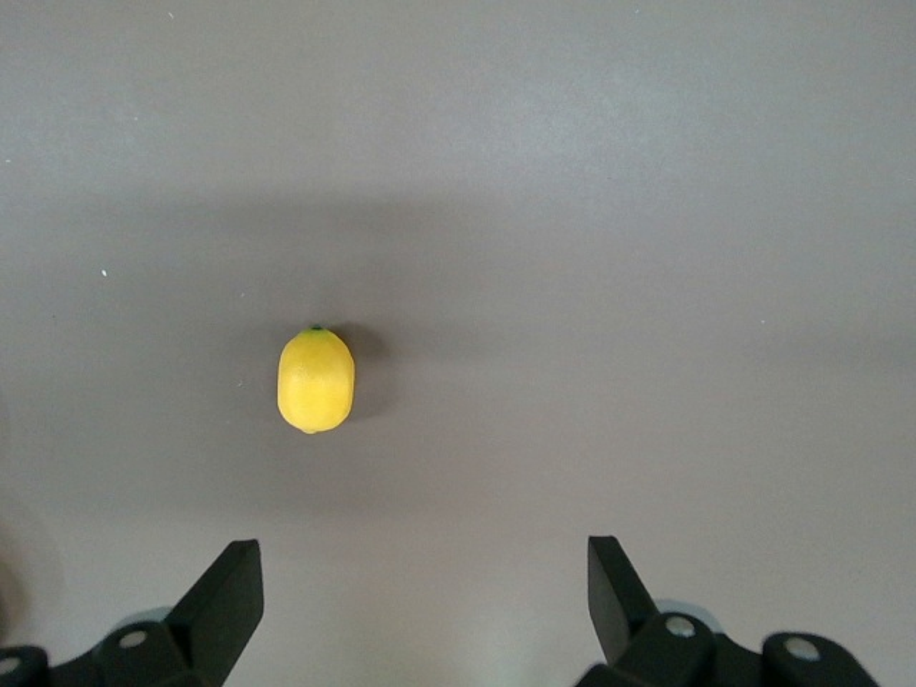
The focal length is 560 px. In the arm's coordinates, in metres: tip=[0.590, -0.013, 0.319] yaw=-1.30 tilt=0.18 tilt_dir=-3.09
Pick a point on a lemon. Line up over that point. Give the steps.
Lemon: pixel (317, 372)
Going straight down, the gripper lands at: (459, 307)
Gap right in the picture: about -0.109 m
Gap up in the picture: about -0.039 m
Picture right, in the arm's axes = (cos(yaw), sin(yaw)) = (cos(-1.30), sin(-1.30)) = (0.267, -0.964)
Picture up, in the arm's axes = (-sin(yaw), cos(yaw)) = (0.964, 0.267)
Move = gap right * picture right + gap up * picture up = -0.109 * (0.267, -0.964) + (-0.039) * (0.964, 0.267) = (-0.067, 0.095) m
Goal = tip + move = (0.590, -0.013) + (-0.067, 0.095) = (0.523, 0.082) m
Length of the move = sqrt((-0.067)^2 + 0.095^2) = 0.116 m
Lined up before moving (within 0.02 m)? 0.116 >= 0.02, so no
